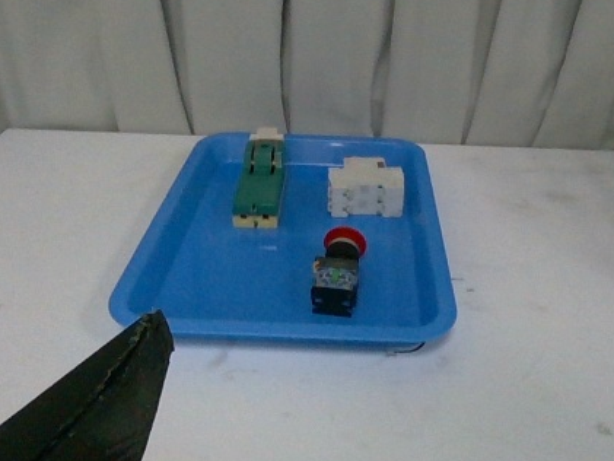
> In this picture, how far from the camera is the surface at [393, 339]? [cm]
41.4 cm
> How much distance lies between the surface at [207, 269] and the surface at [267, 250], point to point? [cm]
5.8 cm
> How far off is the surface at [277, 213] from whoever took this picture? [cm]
56.5 cm
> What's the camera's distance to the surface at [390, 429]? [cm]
38.8 cm
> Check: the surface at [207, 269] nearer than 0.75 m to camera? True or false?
True
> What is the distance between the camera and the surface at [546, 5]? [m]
0.601 m
